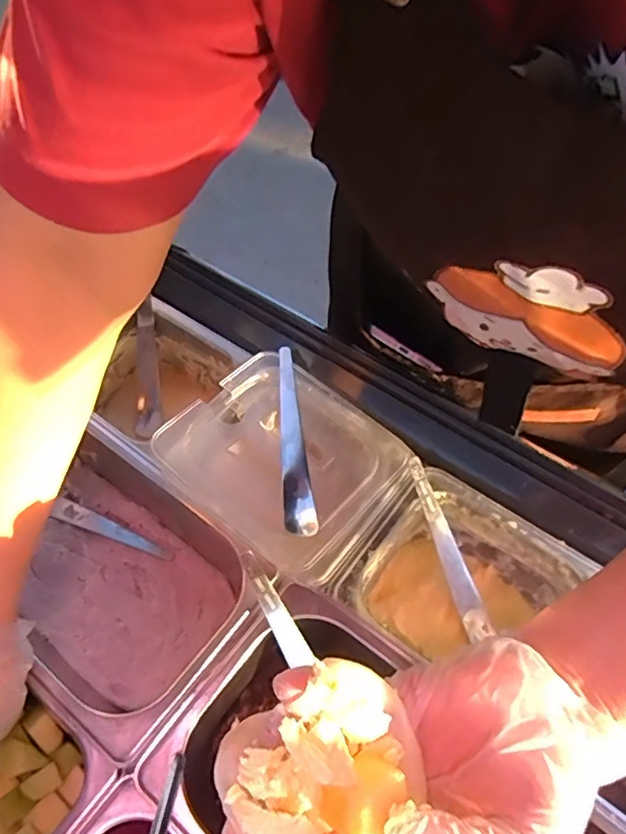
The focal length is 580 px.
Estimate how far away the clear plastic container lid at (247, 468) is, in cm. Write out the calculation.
Opposite edges: (166, 424), (344, 563)
Actual span ≈ 19.5 cm
Span in pixels = √((344 − 166)² + (563 − 424)²) = 226 px
Distance = focal length × actual span ÷ span in pixels = 580 × 19.5 ÷ 226 = 50.0 cm
